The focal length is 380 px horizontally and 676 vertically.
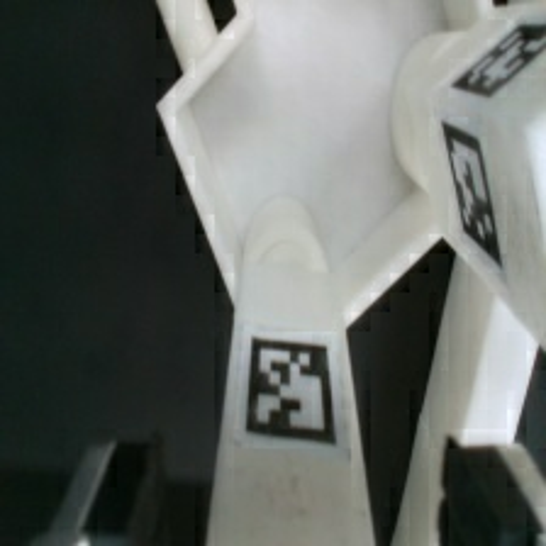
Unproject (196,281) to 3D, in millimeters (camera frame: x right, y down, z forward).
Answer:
(-34, 3, 164)

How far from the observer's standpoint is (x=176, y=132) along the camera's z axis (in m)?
0.126

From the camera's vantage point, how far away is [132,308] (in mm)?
165

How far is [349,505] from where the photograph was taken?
77mm

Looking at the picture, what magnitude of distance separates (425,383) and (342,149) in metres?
0.073

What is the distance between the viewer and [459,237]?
0.393ft

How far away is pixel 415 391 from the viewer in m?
0.178

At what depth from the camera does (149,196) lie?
15.7 cm

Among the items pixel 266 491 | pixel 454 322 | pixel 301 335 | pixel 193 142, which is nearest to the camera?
pixel 266 491

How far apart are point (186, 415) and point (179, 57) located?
89 millimetres

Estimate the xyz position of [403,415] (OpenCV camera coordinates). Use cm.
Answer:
(5.9, 3.8, 17.9)

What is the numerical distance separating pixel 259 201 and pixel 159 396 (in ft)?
0.220

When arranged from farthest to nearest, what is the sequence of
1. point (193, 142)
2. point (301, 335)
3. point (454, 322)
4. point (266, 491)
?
point (454, 322) > point (193, 142) > point (301, 335) > point (266, 491)

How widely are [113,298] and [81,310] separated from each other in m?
0.014

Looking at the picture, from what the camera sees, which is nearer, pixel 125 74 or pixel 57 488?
pixel 125 74

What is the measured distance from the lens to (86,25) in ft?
0.477

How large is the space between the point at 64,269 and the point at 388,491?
0.156 meters

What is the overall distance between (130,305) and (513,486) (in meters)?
0.142

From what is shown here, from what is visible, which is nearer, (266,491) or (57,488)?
(266,491)

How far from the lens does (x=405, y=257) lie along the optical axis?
0.139m

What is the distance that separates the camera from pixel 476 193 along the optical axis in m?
0.100

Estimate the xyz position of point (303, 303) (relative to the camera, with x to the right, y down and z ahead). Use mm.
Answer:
(8, 6, 111)
